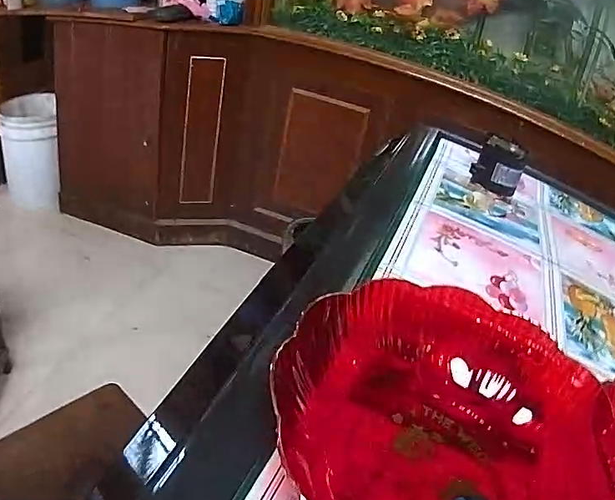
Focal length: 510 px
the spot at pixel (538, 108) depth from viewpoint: 127.2 cm.
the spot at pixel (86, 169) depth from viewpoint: 159.8 cm.
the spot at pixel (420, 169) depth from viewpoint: 59.5 cm.
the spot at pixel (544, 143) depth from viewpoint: 125.3 cm.
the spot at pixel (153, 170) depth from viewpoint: 150.8 cm.
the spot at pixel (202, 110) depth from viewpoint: 145.9 cm.
